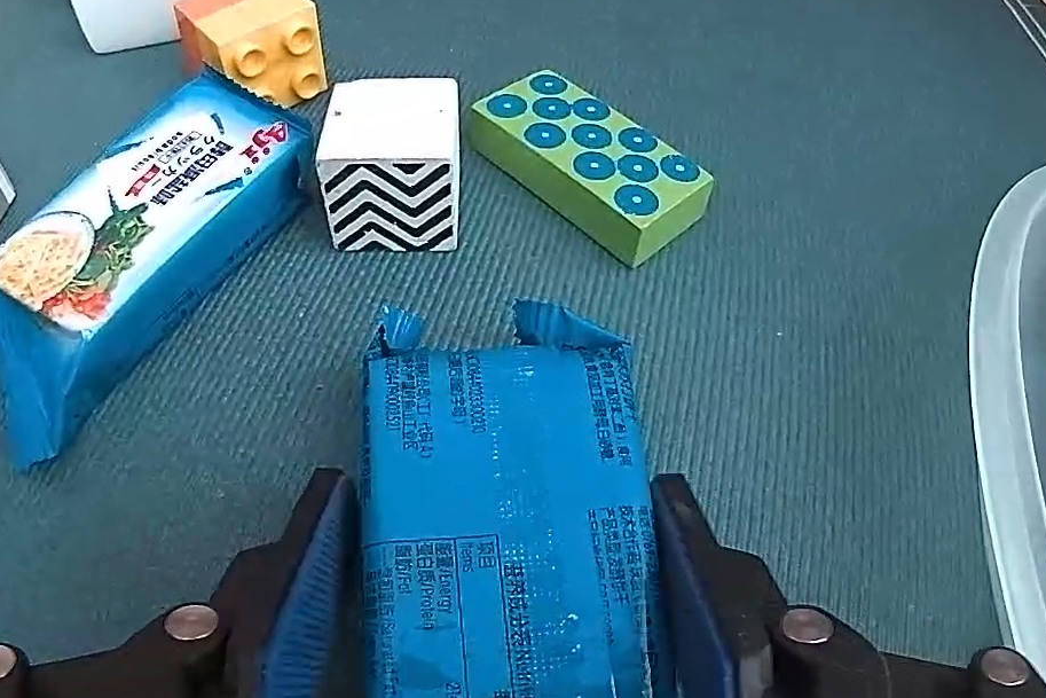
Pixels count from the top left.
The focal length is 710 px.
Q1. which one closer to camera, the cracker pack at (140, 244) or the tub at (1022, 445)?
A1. The tub

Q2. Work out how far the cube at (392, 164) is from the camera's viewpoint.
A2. 14.6 centimetres

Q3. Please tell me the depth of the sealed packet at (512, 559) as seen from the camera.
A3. 9.9 centimetres

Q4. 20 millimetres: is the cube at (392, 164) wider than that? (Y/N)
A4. Y

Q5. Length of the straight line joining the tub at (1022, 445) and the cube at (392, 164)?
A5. 13.6 centimetres

